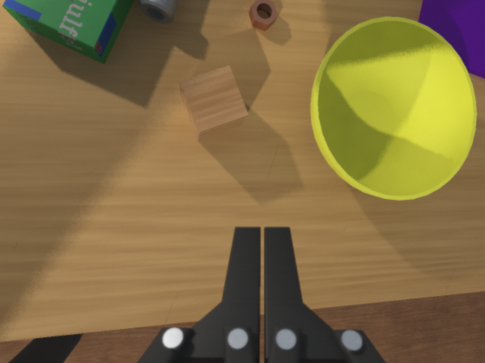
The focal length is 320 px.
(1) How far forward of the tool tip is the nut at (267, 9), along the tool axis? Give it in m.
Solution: 0.221
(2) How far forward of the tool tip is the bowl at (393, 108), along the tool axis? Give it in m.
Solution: 0.189
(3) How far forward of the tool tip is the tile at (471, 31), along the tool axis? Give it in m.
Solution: 0.255
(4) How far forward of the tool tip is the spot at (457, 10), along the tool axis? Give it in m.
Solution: 0.264
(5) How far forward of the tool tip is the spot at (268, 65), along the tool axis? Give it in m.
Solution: 0.195
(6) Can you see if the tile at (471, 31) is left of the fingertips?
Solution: No.
